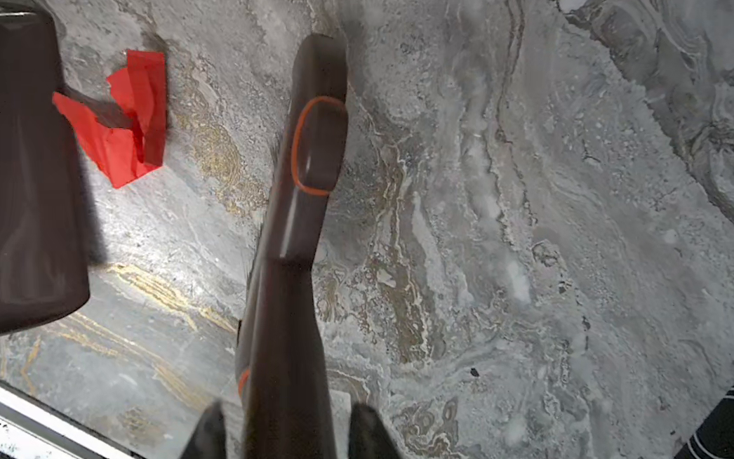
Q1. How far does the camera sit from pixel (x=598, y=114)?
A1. Around 334 mm.

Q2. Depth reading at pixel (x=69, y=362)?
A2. Around 291 mm.

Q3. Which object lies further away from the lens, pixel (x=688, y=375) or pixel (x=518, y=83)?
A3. Pixel (x=688, y=375).

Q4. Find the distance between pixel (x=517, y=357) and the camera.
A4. Around 376 mm.

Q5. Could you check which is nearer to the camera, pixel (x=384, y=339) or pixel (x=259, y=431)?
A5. Pixel (x=259, y=431).

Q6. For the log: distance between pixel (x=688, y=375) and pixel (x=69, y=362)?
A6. Around 449 mm.

